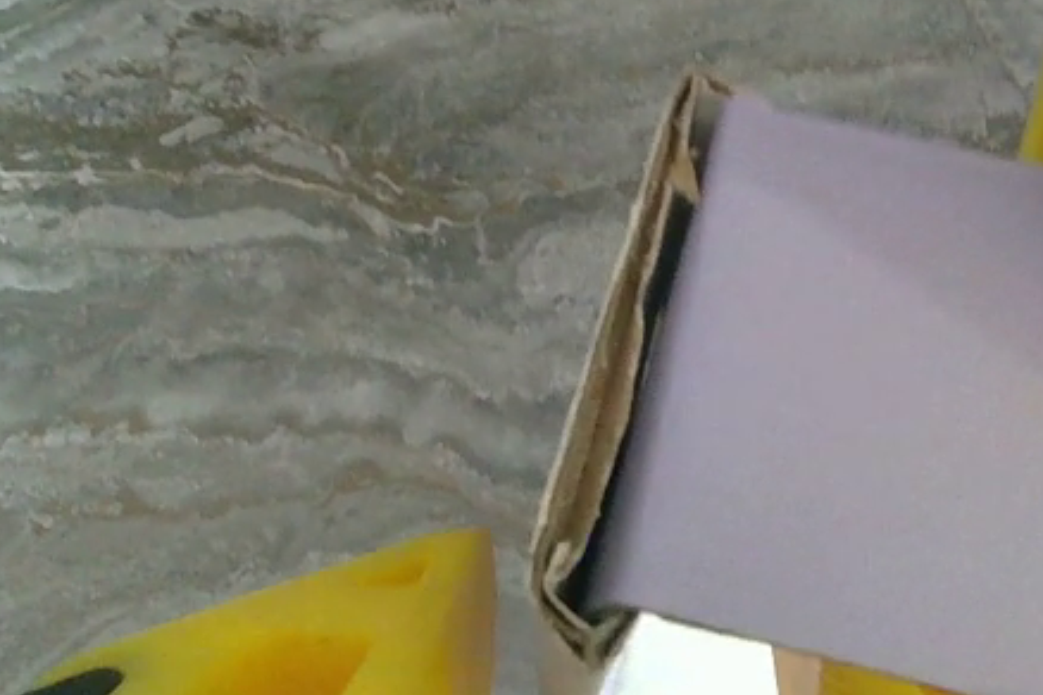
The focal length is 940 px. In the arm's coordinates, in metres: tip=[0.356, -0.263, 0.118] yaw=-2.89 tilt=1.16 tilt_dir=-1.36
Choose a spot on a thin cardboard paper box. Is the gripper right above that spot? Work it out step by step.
Thin cardboard paper box: at (915, 455)
Going straight down, the gripper lands at: (629, 581)
Gap right in the picture ~ 0.014 m
Gap up in the picture ~ -0.008 m, ignoring height (the point only appears above the landing spot because of the viewpoint)
Picture right, in the arm's axes = (cos(yaw), sin(yaw)) = (cos(-2.89), sin(-2.89)) = (-0.969, -0.249)
Picture up, in the arm's axes = (-sin(yaw), cos(yaw)) = (0.249, -0.969)
Move = gap right * picture right + gap up * picture up = 0.014 * (-0.969, -0.249) + (-0.008) * (0.249, -0.969) = (-0.016, 0.004) m
New position = tip + move = (0.356, -0.263) + (-0.016, 0.004) = (0.340, -0.259) m
Length of the move = sqrt((-0.016)**2 + 0.004**2) = 0.016 m
Lined up (within 0.02 m)? 0.016 < 0.02, so yes
